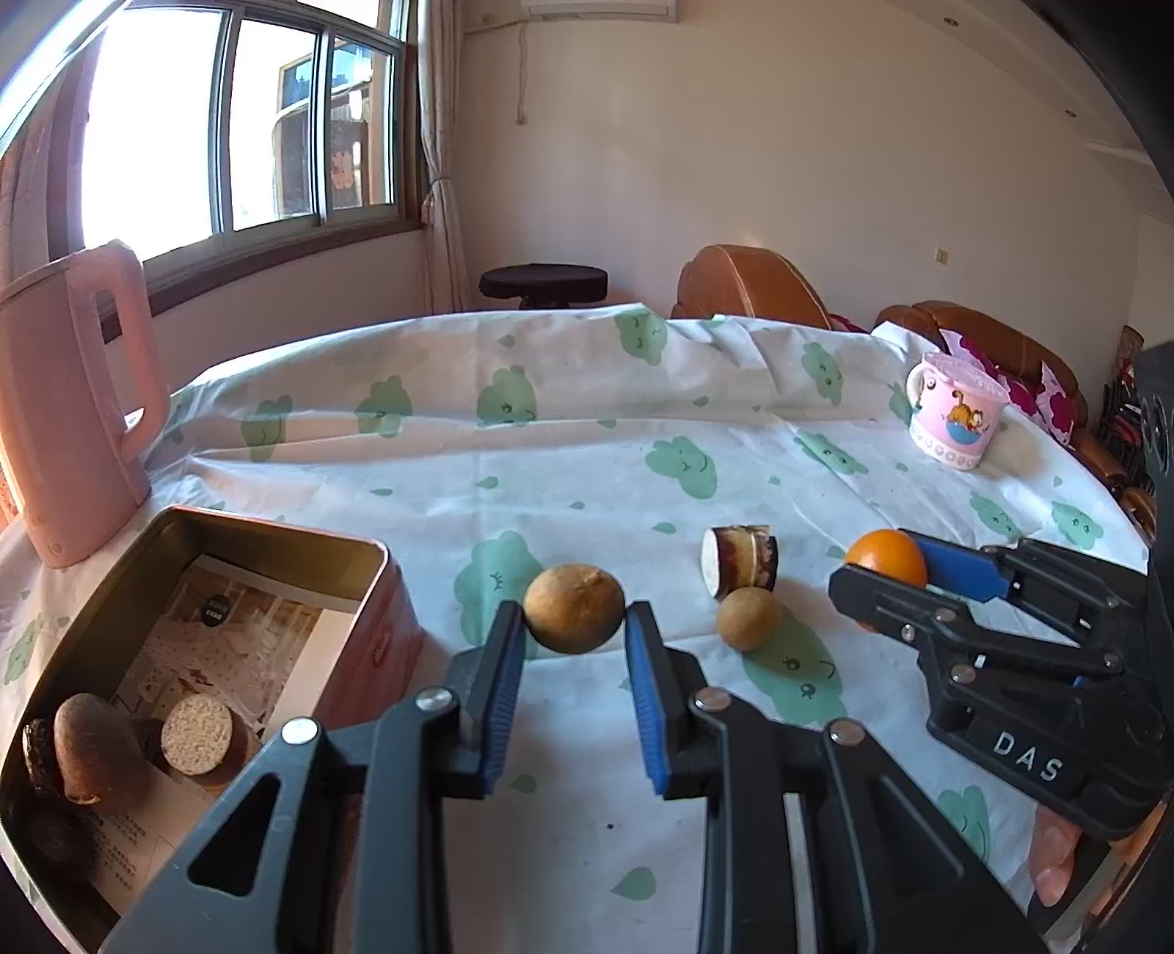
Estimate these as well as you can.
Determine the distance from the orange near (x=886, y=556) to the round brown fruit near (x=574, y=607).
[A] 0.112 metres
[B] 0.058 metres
[A]
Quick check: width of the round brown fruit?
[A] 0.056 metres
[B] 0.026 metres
[B]
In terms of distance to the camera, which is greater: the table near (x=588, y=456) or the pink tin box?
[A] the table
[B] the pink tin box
[A]
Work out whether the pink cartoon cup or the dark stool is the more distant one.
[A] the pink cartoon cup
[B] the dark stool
[B]
